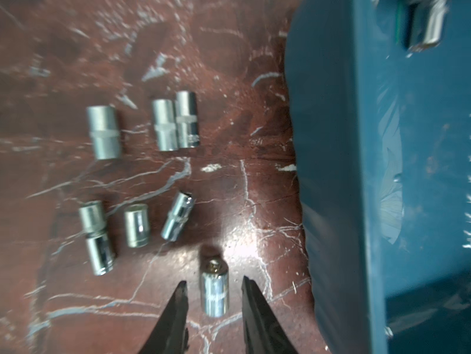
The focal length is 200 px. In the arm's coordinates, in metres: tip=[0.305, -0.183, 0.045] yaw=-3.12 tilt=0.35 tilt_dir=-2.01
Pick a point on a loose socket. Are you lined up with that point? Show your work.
Loose socket: at (213, 297)
Spot straight below the gripper: (208, 253)
Gap right in the picture ~ 0.002 m
Gap up in the picture ~ -0.020 m
Picture right, in the arm's axes = (cos(yaw), sin(yaw)) = (cos(-3.12), sin(-3.12)) = (-1.000, -0.022)
Picture up, in the arm's axes = (-sin(yaw), cos(yaw)) = (0.022, -1.000)
Move = gap right * picture right + gap up * picture up = 0.002 * (-1.000, -0.022) + (-0.020) * (0.022, -1.000) = (-0.002, 0.020) m
Goal = tip + move = (0.305, -0.183) + (-0.002, 0.020) = (0.303, -0.163) m
Distance to move = sqrt((-0.002)**2 + 0.020**2) = 0.02010 m
Lined up (within 0.02 m)? 0.02010 >= 0.02, so no
